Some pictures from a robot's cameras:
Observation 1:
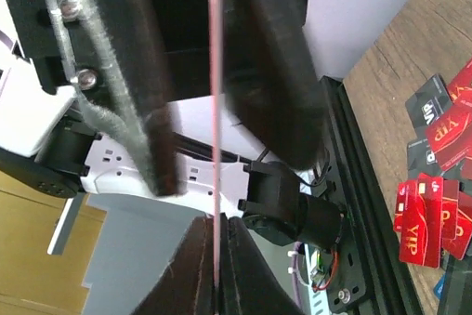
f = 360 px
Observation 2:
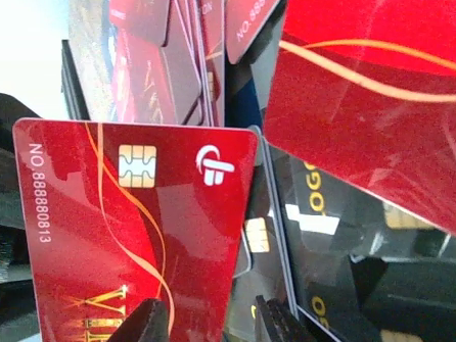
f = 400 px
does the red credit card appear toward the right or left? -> left
